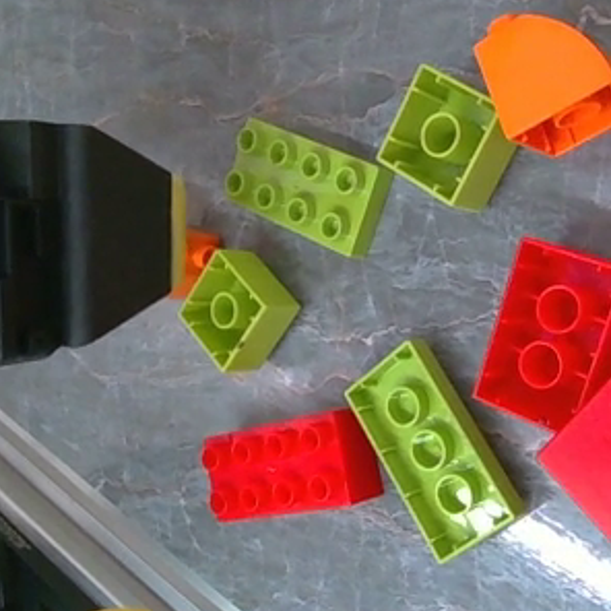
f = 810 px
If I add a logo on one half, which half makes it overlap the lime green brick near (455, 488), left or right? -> right
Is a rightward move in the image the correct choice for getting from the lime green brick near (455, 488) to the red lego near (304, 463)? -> no
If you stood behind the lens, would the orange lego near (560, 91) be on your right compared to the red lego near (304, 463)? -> yes
